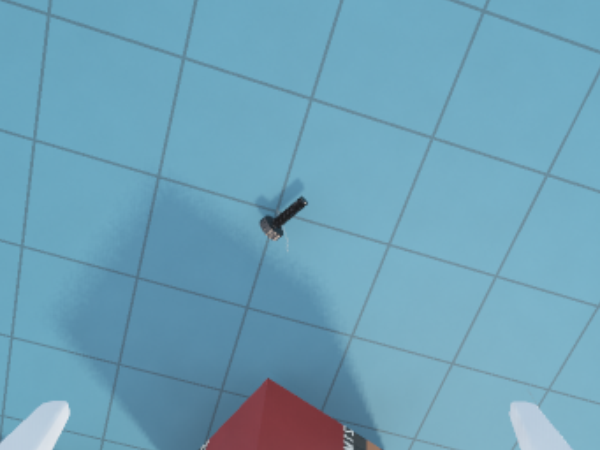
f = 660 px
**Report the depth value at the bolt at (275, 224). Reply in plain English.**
The distance from the camera to the bolt at (275, 224) is 24.0cm.

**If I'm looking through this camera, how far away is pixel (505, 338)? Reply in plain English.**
Pixel (505, 338) appears at a camera distance of 26.3cm.

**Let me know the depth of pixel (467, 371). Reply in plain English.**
The scene depth at pixel (467, 371) is 27.1cm.

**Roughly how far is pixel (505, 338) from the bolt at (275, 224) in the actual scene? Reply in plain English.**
As the crow flies, pixel (505, 338) to the bolt at (275, 224) is 10.7cm.

